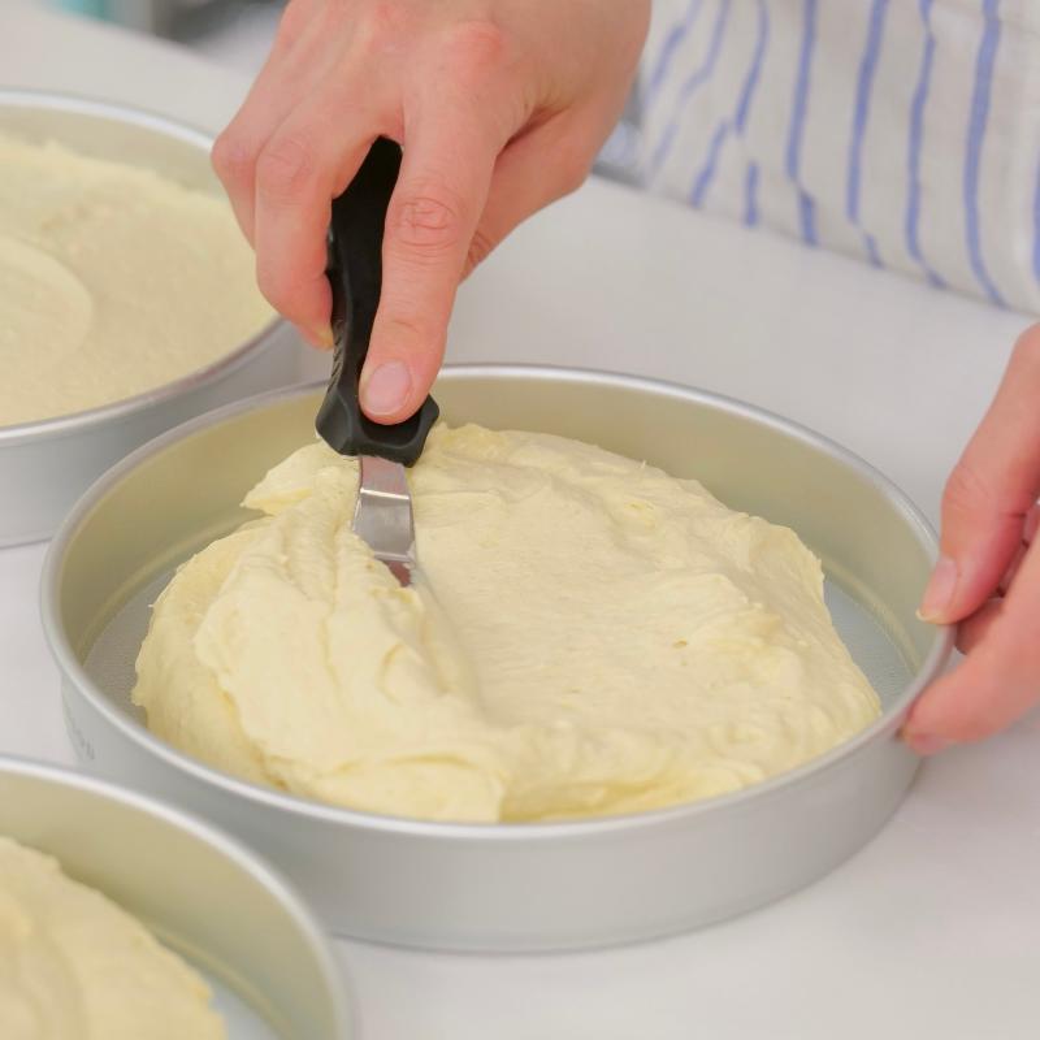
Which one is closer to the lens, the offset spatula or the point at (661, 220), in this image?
the offset spatula
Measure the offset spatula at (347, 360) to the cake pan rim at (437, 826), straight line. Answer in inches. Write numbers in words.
seven inches
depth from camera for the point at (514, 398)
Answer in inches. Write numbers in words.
thirty-one inches
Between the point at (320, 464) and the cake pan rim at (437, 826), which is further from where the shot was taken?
the point at (320, 464)
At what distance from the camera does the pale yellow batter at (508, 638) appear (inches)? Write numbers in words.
twenty-seven inches
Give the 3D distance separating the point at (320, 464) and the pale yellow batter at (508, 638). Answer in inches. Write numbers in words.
four inches
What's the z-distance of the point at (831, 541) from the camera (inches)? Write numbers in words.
thirty inches
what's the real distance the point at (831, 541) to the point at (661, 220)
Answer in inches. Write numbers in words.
nine inches
